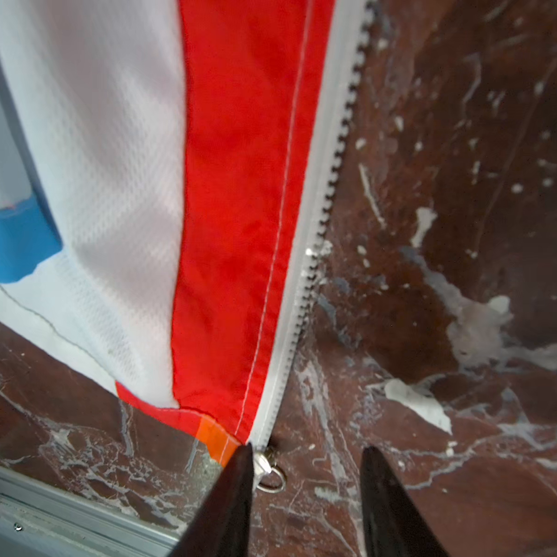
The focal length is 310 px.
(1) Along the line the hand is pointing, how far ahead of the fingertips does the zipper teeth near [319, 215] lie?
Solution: 0.023 m
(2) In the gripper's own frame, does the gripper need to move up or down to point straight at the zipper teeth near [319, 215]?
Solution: up
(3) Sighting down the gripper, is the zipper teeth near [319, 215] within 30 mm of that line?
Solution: no
